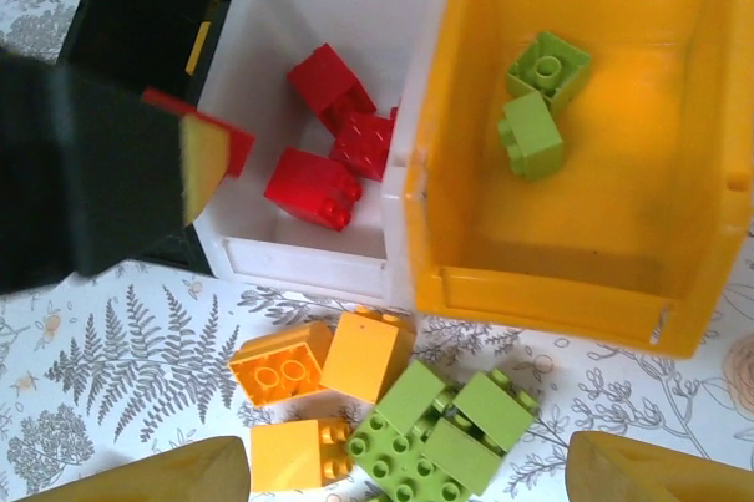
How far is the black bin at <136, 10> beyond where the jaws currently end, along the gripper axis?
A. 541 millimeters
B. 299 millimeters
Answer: B
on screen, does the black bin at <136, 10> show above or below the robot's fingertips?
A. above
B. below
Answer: A
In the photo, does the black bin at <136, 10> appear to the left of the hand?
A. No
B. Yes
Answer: B
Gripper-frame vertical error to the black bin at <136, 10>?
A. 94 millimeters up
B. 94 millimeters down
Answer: A
